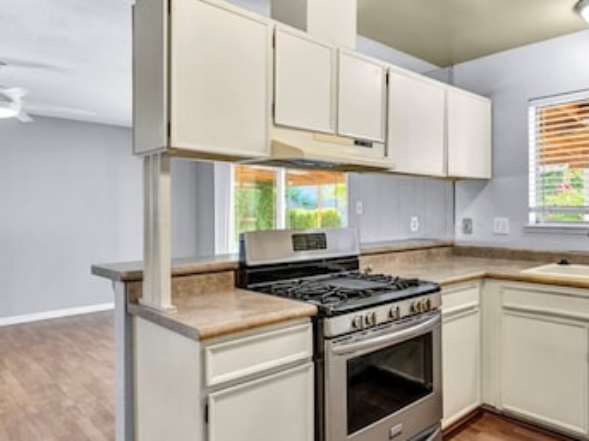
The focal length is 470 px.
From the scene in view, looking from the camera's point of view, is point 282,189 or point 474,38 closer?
point 474,38

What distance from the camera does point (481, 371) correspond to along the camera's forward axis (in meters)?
2.62

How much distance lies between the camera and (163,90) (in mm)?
1702

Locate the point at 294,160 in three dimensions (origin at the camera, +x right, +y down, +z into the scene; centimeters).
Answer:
(2, -28, 215)

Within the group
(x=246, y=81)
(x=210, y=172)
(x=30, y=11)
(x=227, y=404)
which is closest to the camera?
(x=227, y=404)

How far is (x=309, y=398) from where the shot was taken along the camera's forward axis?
1.79 meters

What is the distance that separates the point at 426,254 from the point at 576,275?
99 centimetres

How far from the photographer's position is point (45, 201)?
5788mm

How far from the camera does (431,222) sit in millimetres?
3698

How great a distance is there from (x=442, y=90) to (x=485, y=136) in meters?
0.58

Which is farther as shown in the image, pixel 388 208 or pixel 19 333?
pixel 19 333

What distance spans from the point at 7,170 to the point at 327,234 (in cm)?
447

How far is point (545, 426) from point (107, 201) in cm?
544

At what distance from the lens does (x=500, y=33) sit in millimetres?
2865

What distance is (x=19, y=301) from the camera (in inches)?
224

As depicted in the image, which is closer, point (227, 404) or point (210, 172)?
point (227, 404)

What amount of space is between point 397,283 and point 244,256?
0.73 metres

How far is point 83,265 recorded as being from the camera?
19.9 ft

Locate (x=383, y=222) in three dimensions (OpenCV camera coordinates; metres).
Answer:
(0.82, 0.01, 4.10)

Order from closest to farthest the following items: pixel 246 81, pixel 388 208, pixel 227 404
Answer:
pixel 227 404 → pixel 246 81 → pixel 388 208

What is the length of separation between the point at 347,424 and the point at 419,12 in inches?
87.9

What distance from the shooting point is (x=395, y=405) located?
2.03 metres

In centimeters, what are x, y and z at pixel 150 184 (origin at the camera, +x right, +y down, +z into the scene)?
(-52, -14, 184)
